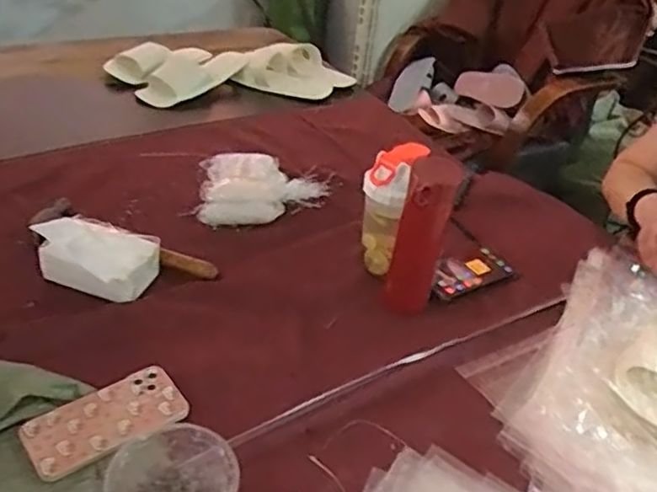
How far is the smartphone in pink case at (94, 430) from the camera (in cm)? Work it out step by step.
Edges: (28, 458), (175, 386)
Actual span ≈ 17.8 cm
Span in the image = √((175 - 28)² + (458 - 386)²) = 164 px
Focal length ≈ 660 px
Distance from the camera = focal length × actual span / span in the image = 660 × 17.8 / 164 = 71.6 cm
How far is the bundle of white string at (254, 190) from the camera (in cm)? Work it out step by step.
Edges: (199, 194), (329, 187)
Actual span ≈ 21.5 cm
Span in the image = √((329 - 199)² + (194 - 187)²) = 130 px
Distance from the camera = focal length × actual span / span in the image = 660 × 21.5 / 130 = 109.2 cm
